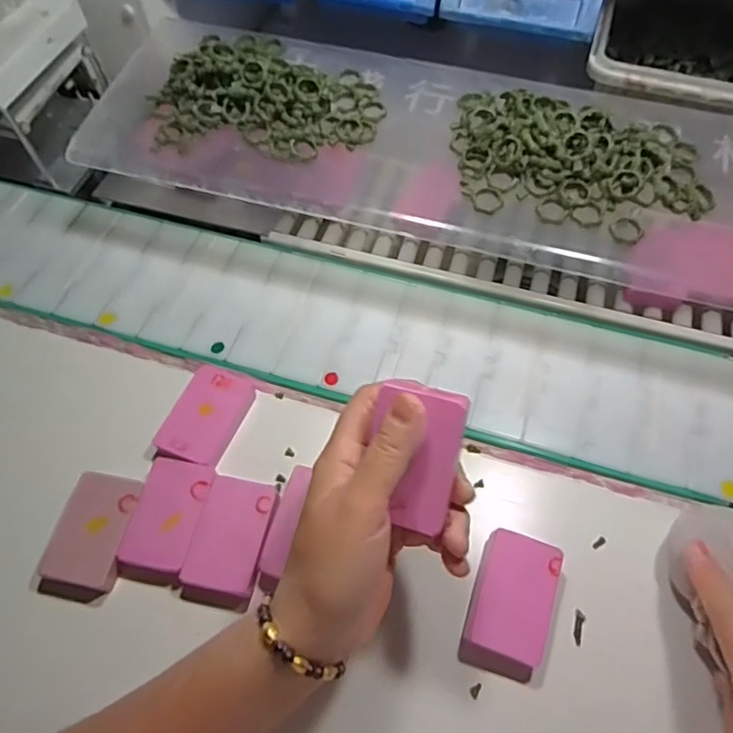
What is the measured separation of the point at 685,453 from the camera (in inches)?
15.90

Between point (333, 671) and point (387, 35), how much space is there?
0.659m

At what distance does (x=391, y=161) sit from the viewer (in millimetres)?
553

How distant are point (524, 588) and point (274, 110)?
1.210 feet

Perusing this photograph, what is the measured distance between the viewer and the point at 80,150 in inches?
17.30

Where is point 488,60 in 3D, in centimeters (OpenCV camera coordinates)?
(14.0, -35.0, 64.6)

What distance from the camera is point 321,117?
0.428 m

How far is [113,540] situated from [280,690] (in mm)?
163

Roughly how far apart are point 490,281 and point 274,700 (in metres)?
0.347

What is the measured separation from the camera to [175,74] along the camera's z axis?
0.437 m

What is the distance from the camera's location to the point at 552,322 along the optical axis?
45.4 centimetres

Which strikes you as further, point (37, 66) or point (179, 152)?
point (37, 66)

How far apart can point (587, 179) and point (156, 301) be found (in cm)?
33.9

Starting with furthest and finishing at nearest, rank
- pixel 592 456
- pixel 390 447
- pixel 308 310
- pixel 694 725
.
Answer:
pixel 308 310 → pixel 592 456 → pixel 694 725 → pixel 390 447

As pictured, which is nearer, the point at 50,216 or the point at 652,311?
the point at 652,311

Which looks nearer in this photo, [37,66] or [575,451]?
[575,451]

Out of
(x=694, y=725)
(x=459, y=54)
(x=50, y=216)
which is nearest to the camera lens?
(x=694, y=725)

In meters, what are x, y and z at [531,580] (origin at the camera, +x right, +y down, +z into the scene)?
(0.101, 0.128, 0.354)

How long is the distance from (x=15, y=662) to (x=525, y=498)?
0.527 metres

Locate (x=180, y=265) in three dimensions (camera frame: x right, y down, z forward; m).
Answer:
(-0.155, -0.087, 0.494)

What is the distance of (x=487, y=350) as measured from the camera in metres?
0.445

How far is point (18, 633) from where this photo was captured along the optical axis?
59.2 centimetres

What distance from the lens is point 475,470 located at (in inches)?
16.03
